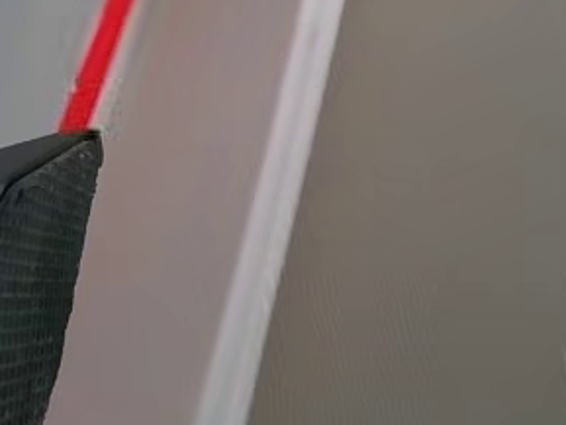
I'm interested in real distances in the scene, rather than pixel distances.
The distance separating pixel (173, 20) and pixel (32, 222) is roughly 10.9 cm.
Looking through the camera, pixel (328, 188) is about 16.1 cm away.
Pixel (408, 61) lies at roughly 16.9 cm from the camera.
With pixel (398, 367) set to zero depth, pixel (173, 20) sits at 3.4 cm.
